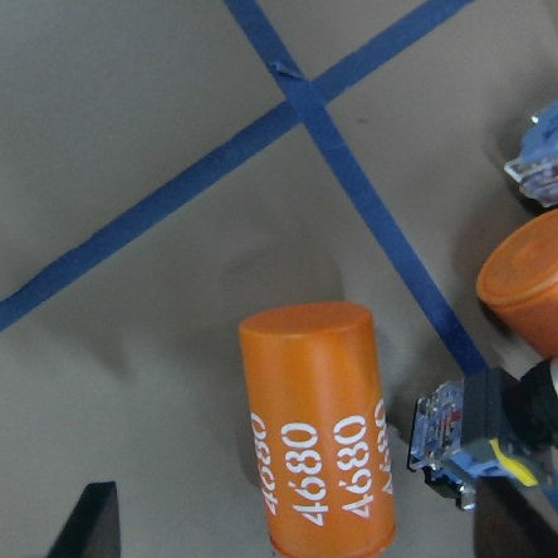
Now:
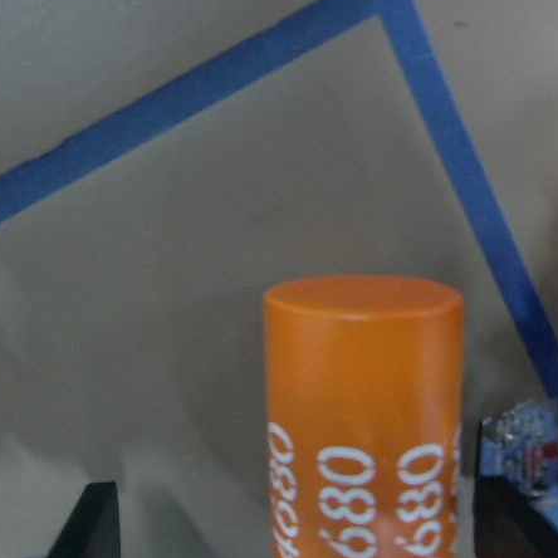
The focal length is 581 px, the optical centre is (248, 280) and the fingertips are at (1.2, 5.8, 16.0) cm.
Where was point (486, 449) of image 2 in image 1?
[419, 420]
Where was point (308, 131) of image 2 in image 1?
[261, 207]
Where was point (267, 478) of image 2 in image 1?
[254, 452]
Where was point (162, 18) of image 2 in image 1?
[153, 143]
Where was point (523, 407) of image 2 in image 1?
[443, 387]
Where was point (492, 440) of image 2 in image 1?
[423, 413]
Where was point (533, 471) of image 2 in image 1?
[444, 432]
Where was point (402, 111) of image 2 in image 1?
[328, 185]
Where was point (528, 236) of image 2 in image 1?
[436, 263]
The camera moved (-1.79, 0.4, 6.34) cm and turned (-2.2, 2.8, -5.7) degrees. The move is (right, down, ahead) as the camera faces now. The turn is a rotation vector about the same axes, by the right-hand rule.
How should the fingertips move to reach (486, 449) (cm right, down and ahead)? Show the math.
Match in image 1: (419, 420)
Lens distortion: small
Without the rotation = (419, 420) rotated by (2.2, -2.8, 5.7) degrees = (374, 410)
Parallax in x = 374 - 486 = -112 px
Pixels from centre = 374 - 248 = 126 px
Depth = (focal length * move right - pixels from centre * move ahead) / parallax = (581 * (-1.79) - 126 * 6.34) / (-112) = (-1039.99 - 798.84) / (-112) = -1838.83 / (-112) = 16.4 cm
Right of the camera = (x - centre x) * depth / focal length = (486 - 248) * 16.4 / 581 = 6.7 cm
Down from the camera = (y - centre y) * depth / focal length = (449 - 280) * 16.4 / 581 = 4.8 cm
Offset = (right, down, depth) - fingertips = (6.7, 4.8, 16.4) - (1.2, 5.8, 16.0) = (5.5, -1.0, 0.4) cm
Between the fingers? no
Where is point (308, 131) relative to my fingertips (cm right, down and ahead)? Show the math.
Match in image 1: (261, 207)
Lens distortion: small
Without the rotation = (261, 207) rotated by (2.2, -2.8, 5.7) degrees = (241, 185)
Parallax in x = 241 - 308 = -67 px
Pixels from centre = 241 - 248 = -7 px
Depth = (focal length * move right - pixels from centre * move ahead) / parallax = (581 * (-1.79) - (-7) * 6.34) / (-67) = (-1039.99 - (-44.38)) / (-67) = -995.61 / (-67) = 14.9 cm
Right of the camera = (x - centre x) * depth / focal length = (308 - 248) * 14.9 / 581 = 1.5 cm
Down from the camera = (y - centre y) * depth / focal length = (131 - 280) * 14.9 / 581 = -3.8 cm
Offset = (right, down, depth) - fingertips = (1.5, -3.8, 14.9) - (1.2, 5.8, 16.0) = (0.3, -9.6, -1.1) cm
Between the fingers? no
